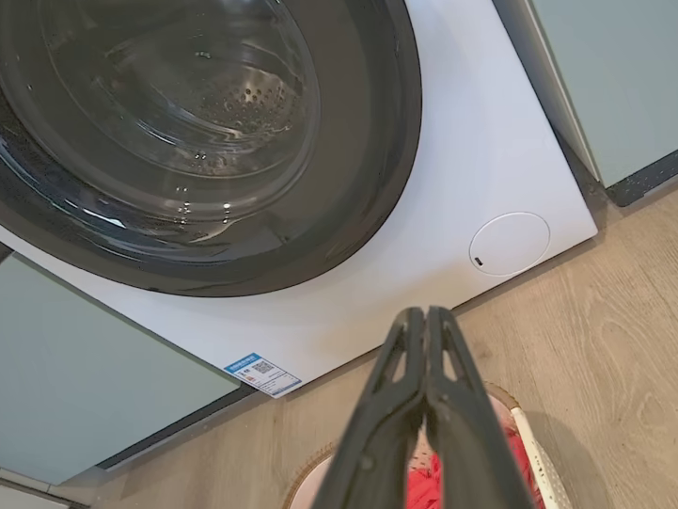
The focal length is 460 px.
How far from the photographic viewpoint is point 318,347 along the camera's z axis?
0.748 m

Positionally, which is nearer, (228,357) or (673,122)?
(673,122)

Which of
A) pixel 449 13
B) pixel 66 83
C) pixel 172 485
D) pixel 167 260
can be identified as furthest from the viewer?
pixel 172 485

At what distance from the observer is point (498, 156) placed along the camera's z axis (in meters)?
0.519

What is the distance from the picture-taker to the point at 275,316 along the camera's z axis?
698mm

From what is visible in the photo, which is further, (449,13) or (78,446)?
(78,446)

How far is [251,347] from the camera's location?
74.9 centimetres

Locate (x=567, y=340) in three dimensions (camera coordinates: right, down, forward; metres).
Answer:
(0.293, 0.112, 0.564)

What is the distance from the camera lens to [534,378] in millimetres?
565

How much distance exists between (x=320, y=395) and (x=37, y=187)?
50.6cm

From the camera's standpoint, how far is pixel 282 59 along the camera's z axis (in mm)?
463

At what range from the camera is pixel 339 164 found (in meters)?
0.508

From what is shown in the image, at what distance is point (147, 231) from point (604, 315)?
573 millimetres

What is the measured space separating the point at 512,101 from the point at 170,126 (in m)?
0.369

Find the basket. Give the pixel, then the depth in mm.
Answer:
(549,491), 338 mm

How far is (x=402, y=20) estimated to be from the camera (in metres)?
0.393

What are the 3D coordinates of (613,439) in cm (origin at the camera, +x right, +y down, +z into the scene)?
(29.3, 20.1, 45.9)

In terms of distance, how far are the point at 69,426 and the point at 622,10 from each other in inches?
41.98
